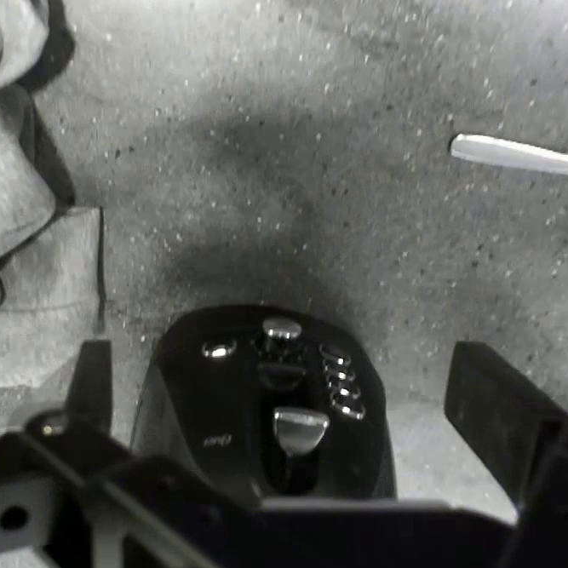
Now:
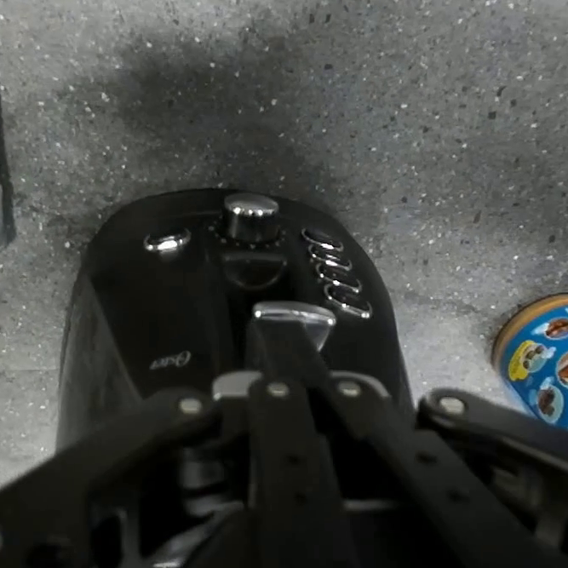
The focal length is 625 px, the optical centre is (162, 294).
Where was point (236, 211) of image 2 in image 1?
[270, 333]
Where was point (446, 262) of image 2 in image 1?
[442, 371]
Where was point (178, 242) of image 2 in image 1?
[227, 351]
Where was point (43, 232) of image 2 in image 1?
[125, 329]
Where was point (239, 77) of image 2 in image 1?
[279, 229]
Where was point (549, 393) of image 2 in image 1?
hidden
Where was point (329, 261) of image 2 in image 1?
[338, 372]
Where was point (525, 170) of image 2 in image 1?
[504, 305]
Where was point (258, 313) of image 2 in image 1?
[277, 415]
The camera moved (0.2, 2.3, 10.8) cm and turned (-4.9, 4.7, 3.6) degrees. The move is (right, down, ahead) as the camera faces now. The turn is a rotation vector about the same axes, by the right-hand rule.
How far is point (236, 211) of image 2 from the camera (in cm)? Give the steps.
Same point in image 1: (270, 333)
Lens distortion: small
Corrected for the turn = (270, 333) rotated by (4.9, -4.7, -3.6) degrees = (218, 274)
Shift in y = 274 - 211 = 63 px
Pixels from centre = 274 - 294 = -20 px
Depth = (focal length * move down - pixels from centre * move ahead) / shift = (625 * 2.3 - (-20) * 10.8) / 63 = (1437.5 - (-216)) / 63 = 1653.5 / 63 = 26.2 cm
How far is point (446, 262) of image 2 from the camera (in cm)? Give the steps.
Same point in image 1: (442, 371)
Lens distortion: small
Corrected for the turn = (442, 371) rotated by (4.9, -4.7, -3.6) degrees = (384, 300)
Shift in x = 384 - 446 = -62 px
Pixels from centre = 384 - 162 = 222 px
Depth = (focal length * move right - pixels from centre * move ahead) / shift = (625 * 0.2 - 222 * 10.8) / (-62) = (125 - 2397.6) / (-62) = -2272.6 / (-62) = 36.7 cm
